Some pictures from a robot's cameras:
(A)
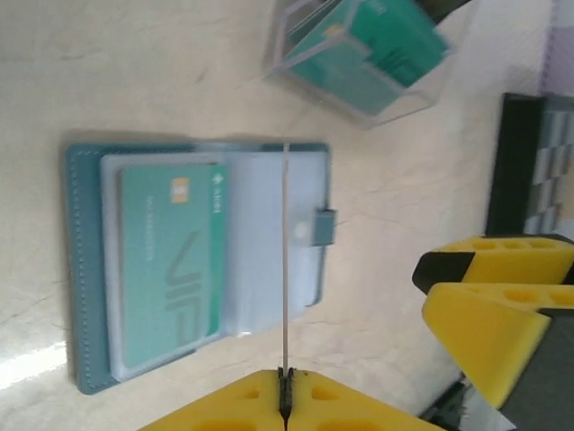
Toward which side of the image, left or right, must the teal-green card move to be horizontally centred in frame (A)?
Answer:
Right.
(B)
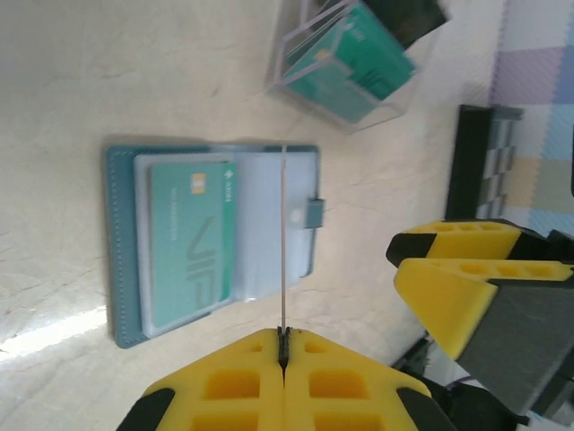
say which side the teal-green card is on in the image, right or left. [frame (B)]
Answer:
Left.
